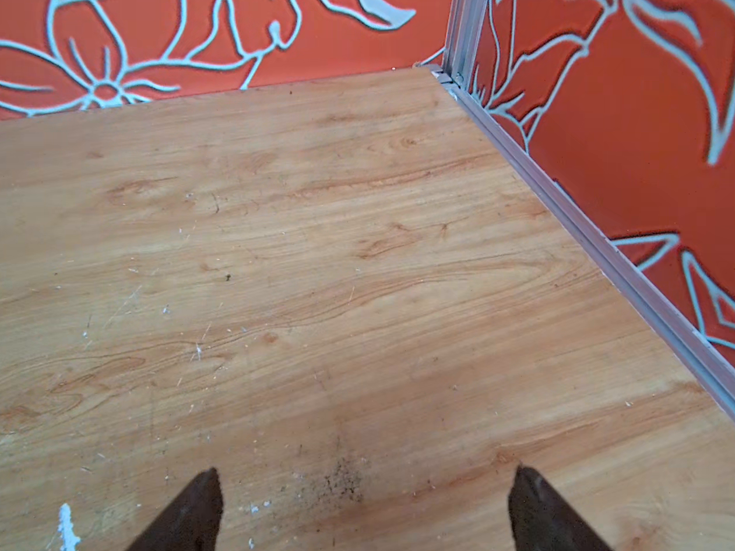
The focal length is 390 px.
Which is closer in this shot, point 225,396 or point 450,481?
point 450,481

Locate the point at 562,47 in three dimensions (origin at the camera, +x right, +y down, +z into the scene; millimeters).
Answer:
(205, -226, 408)

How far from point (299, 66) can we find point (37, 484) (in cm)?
48.2

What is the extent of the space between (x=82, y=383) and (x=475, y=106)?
465 millimetres

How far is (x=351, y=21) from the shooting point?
49.7cm

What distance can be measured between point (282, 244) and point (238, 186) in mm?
87

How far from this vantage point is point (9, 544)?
0.195 meters

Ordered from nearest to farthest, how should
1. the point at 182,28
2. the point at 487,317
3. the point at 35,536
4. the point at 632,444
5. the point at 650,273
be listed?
the point at 35,536 → the point at 632,444 → the point at 487,317 → the point at 650,273 → the point at 182,28

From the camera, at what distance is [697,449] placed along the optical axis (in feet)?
0.763

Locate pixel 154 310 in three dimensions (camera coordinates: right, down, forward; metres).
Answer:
(-0.153, 0.023, 0.280)

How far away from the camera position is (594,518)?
0.210 meters

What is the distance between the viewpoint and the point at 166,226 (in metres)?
0.330

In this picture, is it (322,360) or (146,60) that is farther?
(146,60)

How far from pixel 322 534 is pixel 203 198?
273 mm

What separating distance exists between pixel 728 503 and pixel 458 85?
52.5 centimetres

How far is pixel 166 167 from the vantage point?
14.89 inches

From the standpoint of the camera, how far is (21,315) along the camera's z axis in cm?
27.4

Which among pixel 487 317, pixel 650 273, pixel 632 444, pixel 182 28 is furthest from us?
pixel 182 28

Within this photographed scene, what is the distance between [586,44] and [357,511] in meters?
0.430

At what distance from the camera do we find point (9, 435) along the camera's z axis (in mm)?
225

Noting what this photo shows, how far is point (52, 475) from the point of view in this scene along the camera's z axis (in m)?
0.214

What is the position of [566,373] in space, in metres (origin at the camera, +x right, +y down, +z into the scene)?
(0.131, 0.060, 0.260)
